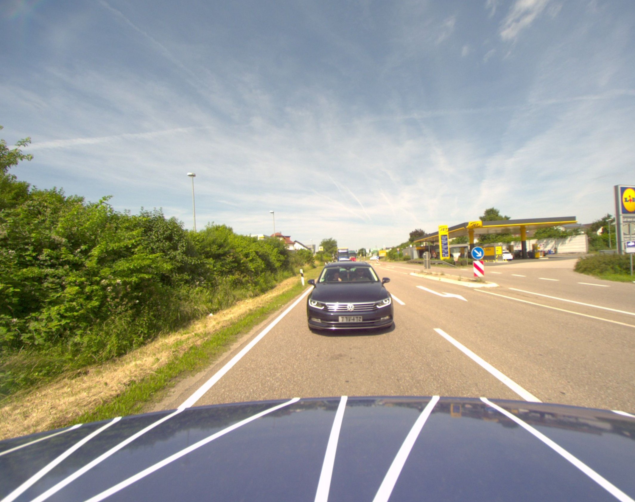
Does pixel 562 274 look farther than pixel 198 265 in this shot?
Yes

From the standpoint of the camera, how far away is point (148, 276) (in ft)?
26.8

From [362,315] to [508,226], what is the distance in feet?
137

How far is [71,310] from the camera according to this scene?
257 inches

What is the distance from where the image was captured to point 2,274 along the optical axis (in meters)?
6.06

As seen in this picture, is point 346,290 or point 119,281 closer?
point 346,290

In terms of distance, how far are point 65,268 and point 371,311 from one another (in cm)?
719

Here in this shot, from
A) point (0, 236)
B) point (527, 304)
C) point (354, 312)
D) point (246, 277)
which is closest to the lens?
point (354, 312)

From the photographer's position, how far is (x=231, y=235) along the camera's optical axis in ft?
60.4

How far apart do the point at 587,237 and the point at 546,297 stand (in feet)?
174

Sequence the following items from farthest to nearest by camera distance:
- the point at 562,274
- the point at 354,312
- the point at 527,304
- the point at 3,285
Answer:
the point at 562,274, the point at 527,304, the point at 3,285, the point at 354,312

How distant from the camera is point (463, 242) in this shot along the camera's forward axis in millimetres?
70920

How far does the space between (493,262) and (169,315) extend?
128ft

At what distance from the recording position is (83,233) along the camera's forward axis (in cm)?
696

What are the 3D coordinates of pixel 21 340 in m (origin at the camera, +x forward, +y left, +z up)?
(5.75, 5.60, -1.73)

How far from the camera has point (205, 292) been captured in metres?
11.4

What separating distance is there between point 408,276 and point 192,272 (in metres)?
15.6

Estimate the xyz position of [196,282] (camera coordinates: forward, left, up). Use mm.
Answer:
(11619, 4875, -1309)

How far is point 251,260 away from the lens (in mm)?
15672

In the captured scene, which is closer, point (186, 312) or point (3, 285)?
point (3, 285)

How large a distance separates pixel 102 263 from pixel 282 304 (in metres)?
5.20

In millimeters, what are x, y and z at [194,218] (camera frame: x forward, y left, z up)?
(23492, 9911, 2649)

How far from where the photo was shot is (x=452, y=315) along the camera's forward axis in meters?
7.06
